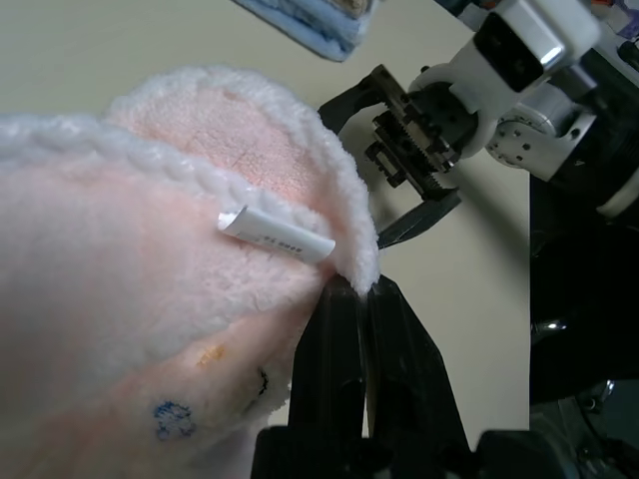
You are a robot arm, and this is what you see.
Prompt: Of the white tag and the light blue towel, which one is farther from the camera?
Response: light blue towel

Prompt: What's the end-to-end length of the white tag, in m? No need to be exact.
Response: 0.03

